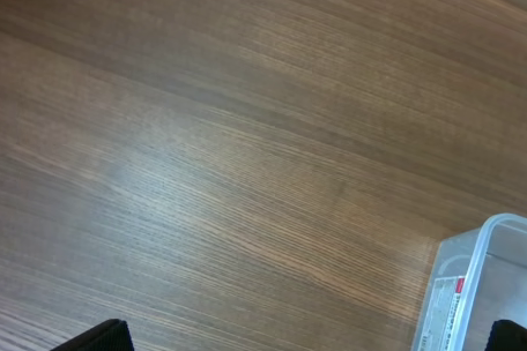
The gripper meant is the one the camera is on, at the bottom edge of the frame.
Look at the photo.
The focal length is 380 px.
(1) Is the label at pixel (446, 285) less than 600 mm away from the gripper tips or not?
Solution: yes
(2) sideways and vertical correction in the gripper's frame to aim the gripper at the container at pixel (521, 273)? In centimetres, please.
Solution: right 21.1 cm, down 15.5 cm
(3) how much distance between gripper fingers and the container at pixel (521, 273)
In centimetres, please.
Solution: ~35.4 cm
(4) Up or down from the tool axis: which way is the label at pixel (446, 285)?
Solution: down
